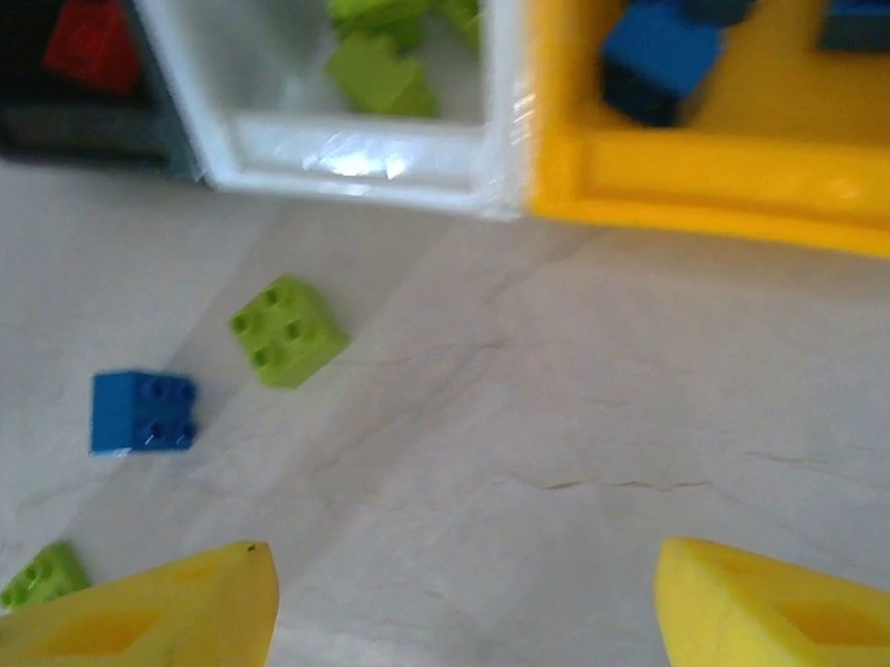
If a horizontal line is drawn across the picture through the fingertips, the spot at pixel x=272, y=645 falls below it.
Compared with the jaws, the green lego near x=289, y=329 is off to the left.
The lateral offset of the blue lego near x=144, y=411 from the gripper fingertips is 119 millimetres left.
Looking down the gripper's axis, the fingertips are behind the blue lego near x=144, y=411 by 115 millimetres.
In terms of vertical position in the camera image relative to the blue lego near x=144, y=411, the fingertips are further down.
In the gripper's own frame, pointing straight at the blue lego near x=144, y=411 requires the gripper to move down.
